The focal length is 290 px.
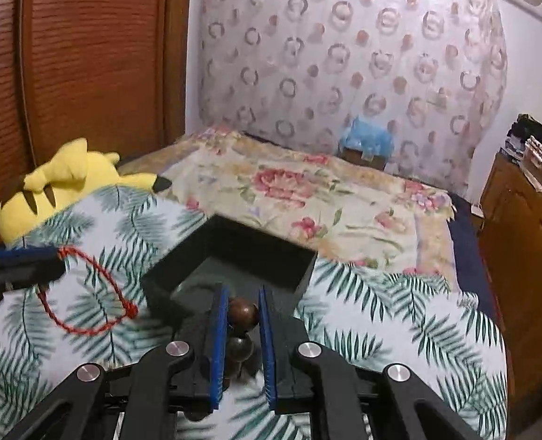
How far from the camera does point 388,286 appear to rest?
338mm

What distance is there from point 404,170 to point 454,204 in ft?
2.584

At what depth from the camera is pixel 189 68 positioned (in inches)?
82.49

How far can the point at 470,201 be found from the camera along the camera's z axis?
1.824 meters

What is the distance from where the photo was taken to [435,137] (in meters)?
1.729

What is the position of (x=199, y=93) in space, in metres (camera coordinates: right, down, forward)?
(-0.583, -1.064, 2.211)

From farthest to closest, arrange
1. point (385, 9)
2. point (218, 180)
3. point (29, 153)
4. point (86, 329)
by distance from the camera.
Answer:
point (385, 9) → point (218, 180) → point (29, 153) → point (86, 329)

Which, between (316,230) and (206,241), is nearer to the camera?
(206,241)

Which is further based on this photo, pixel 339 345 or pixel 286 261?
pixel 286 261

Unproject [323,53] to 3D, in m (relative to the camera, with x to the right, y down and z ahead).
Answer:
(0.390, -1.156, 1.759)

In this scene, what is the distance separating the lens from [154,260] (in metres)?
0.335

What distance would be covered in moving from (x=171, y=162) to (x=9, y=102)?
69.7 cm

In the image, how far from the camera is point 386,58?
1.635m

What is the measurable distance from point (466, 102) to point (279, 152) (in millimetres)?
1374

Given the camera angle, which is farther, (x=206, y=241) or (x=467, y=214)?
(x=467, y=214)

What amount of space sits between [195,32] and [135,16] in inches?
47.60

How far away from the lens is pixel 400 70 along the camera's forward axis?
5.380 ft

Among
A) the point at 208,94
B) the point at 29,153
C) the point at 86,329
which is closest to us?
the point at 86,329

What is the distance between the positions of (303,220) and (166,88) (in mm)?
973

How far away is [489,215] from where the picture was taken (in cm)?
160.3

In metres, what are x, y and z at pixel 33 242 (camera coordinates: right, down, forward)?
(-0.350, 0.033, 0.321)

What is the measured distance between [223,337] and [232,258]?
0.838ft

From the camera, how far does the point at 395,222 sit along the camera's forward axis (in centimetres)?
103.3
